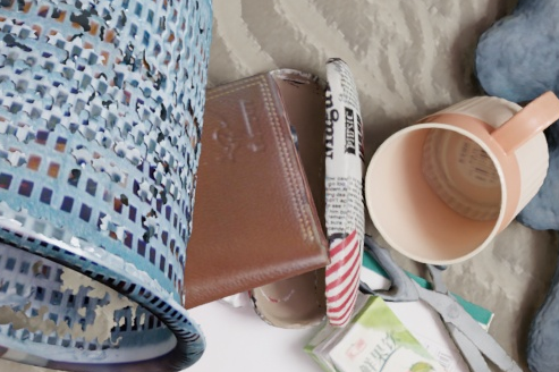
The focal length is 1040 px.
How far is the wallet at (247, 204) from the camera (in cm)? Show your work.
Edges: (255, 74), (255, 288)
True size ≈ 12.4 cm
Size in pixels = 288 − 74 = 214 px
Distance = focal length × true size / size in pixels = 1040 × 12.4 / 214 = 60.3 cm
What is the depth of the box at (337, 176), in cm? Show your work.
Edges: (351, 71), (271, 325)
True size ≈ 15.9 cm
Size in pixels = √((351 − 271)² + (325 − 71)²) = 266 px
Distance = focal length × true size / size in pixels = 1040 × 15.9 / 266 = 62.2 cm
